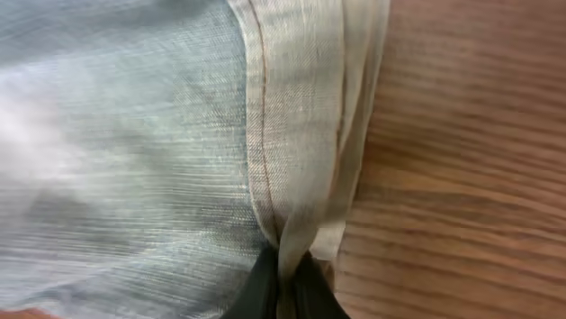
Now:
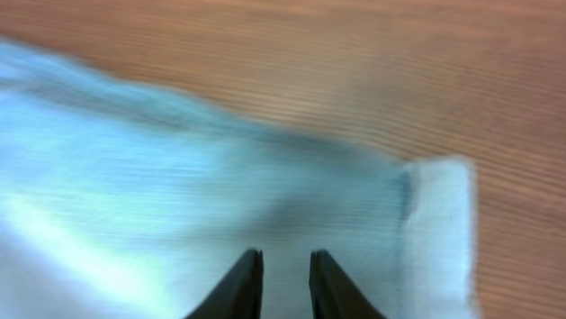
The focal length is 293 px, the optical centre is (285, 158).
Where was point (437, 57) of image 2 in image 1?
out of view
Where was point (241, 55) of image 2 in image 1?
out of view
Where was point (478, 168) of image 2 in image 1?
out of view
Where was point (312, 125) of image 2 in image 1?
out of view
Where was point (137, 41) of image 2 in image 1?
out of view
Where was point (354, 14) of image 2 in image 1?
out of view
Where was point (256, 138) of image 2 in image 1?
out of view
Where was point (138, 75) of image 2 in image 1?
out of view
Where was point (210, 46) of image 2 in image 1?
out of view
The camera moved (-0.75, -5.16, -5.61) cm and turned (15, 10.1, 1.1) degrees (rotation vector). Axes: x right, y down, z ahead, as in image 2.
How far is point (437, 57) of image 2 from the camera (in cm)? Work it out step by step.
In image 1: out of view, so can't triangulate
Depth ≈ 18.5 cm
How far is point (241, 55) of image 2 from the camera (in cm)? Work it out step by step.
In image 1: out of view, so can't triangulate
Depth ≈ 19.3 cm
